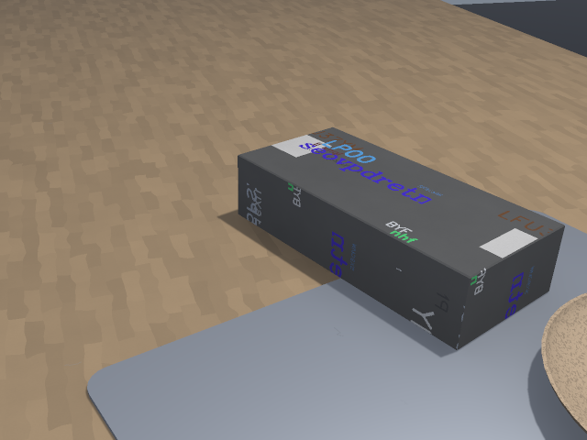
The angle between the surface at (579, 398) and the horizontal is 28°.
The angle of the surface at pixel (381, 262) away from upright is 0°.
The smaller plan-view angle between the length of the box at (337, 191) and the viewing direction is 42°.
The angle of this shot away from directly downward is 62°.
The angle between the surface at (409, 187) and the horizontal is 0°.
